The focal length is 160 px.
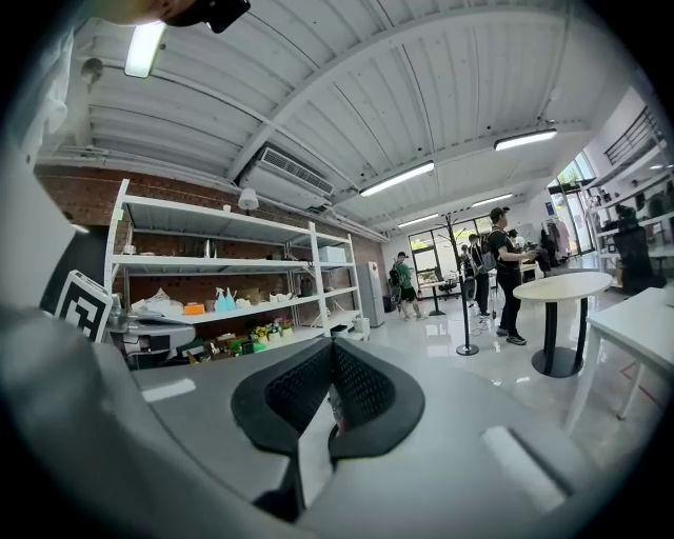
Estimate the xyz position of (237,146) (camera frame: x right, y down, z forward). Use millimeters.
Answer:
(-1141, -1437, 1404)

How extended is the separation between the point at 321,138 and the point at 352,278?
9.009 feet

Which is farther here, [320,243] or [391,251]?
[391,251]

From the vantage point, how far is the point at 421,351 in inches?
71.26

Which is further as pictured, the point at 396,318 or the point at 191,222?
the point at 396,318

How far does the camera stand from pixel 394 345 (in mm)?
2193

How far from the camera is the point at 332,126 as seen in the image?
1422mm

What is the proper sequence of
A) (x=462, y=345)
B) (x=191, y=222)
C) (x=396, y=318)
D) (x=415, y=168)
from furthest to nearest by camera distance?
(x=396, y=318)
(x=415, y=168)
(x=462, y=345)
(x=191, y=222)

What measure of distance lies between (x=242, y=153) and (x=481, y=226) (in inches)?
240.89

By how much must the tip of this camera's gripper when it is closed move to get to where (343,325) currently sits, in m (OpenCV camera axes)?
(0.127, 0.756, 2.120)

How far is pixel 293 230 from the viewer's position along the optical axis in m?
1.707

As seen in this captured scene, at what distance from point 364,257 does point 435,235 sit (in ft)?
8.635

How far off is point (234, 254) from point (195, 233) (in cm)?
49.8

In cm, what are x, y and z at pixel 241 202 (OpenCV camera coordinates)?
(-91.3, -65.8, 135.3)

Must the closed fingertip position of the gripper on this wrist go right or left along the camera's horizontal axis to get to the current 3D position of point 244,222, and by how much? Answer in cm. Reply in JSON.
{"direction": "left", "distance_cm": 85.2}

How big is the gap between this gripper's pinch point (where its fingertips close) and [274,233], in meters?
1.896

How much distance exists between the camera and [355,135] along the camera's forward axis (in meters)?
1.578

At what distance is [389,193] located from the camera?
10.182 ft

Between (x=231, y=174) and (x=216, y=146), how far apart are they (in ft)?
1.242

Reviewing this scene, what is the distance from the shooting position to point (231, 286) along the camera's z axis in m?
1.609

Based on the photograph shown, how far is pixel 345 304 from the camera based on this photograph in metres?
3.400

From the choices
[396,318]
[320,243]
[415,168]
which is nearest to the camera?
[415,168]

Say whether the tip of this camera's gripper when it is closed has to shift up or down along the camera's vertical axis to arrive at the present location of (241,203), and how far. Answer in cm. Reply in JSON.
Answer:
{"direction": "up", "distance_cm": 70.5}

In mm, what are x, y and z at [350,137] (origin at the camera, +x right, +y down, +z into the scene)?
(178, -1619, 1606)

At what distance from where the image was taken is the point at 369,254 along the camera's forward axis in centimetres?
497.5

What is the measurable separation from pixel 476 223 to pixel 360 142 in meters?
4.667
